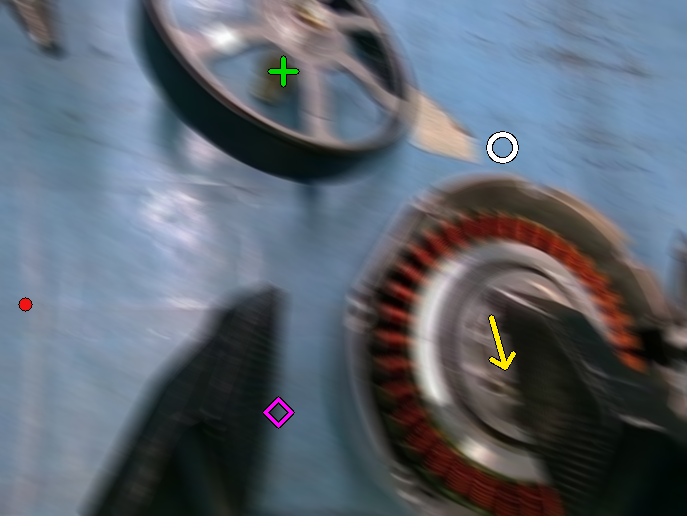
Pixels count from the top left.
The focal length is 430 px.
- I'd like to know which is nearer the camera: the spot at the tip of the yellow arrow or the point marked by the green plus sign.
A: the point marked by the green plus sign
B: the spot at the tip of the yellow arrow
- B
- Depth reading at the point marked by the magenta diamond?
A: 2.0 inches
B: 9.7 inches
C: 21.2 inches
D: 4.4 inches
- D
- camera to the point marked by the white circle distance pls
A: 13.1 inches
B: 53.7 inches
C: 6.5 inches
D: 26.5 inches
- C
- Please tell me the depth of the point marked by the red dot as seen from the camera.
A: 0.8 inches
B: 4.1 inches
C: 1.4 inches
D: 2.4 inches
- B
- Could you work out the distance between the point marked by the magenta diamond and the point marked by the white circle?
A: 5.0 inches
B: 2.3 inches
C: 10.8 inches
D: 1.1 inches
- A
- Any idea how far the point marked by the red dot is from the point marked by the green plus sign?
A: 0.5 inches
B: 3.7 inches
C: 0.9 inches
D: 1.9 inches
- B
